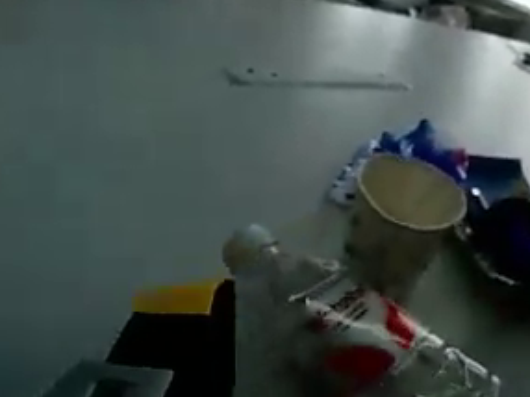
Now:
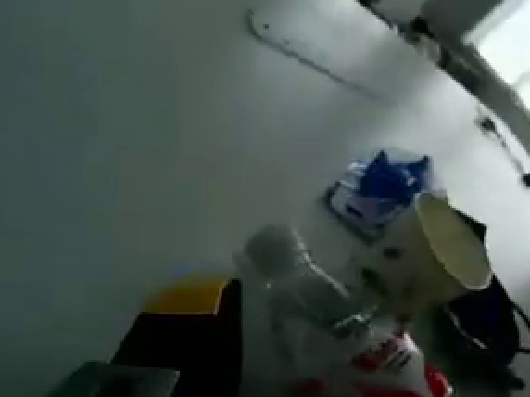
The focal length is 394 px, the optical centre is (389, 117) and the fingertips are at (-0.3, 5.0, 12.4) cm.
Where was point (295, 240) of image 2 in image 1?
[261, 236]
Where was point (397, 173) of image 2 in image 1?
[398, 147]
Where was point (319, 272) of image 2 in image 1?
[306, 257]
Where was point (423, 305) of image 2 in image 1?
[413, 259]
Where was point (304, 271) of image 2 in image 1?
[270, 260]
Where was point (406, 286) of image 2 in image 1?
[378, 248]
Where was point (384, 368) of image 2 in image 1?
[332, 330]
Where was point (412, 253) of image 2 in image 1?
[366, 215]
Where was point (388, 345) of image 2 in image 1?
[340, 305]
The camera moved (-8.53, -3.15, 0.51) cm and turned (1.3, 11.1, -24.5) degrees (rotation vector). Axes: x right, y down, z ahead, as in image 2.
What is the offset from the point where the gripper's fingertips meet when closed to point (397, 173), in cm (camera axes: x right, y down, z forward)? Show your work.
In image 1: (398, 147)
Lens distortion: small
With the camera's turn undone = (398, 147) rotated by (-1.3, -11.1, 24.5) degrees = (308, 141)
Parallax in x = 308 - 397 = -89 px
Pixels from centre = 308 - 389 = -81 px
Depth = (focal length × move right - pixels from centre × move ahead) / parallax = (394 × (-8.53) - (-81) × 0.51) / (-89) = (-3360.82 - (-41.31)) / (-89) = -3319.51 / (-89) = 37.3 cm
Right of the camera = (x - centre x) × depth / focal length = (397 - 389) × 37.3 / 394 = 0.8 cm
Down from the camera = (y - centre y) × depth / focal length = (173 - 117) × 37.3 / 394 = 5.3 cm
From the fingertips = (right, down, depth) - fingertips = (0.8, 5.3, 37.3) - (-0.3, 5.0, 12.4) = (1.1, 0.3, 24.9) cm
Between the fingers? no
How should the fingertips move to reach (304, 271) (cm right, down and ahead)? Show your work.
In image 1: (270, 260)
Lens distortion: large, but it mostly cancels out here
With the camera's turn undone = (270, 260) rotated by (-1.3, -11.1, 24.5) degrees = (123, 198)
Parallax in x = 123 - 304 = -181 px
Pixels from centre = 123 - 389 = -266 px
Depth = (focal length × move right - pixels from centre × move ahead) / parallax = (394 × (-8.53) - (-266) × 0.51) / (-181) = (-3360.82 - (-135.66)) / (-181) = -3225.16 / (-181) = 17.8 cm
Right of the camera ≈ -4.1 cm
Down from the camera ≈ 7.5 cm
From the fingertips = (right, down, depth) - fingertips = (-4.1, 7.5, 17.8) - (-0.3, 5.0, 12.4) = (-3.8, 2.5, 5.4) cm
Between the fingers? no
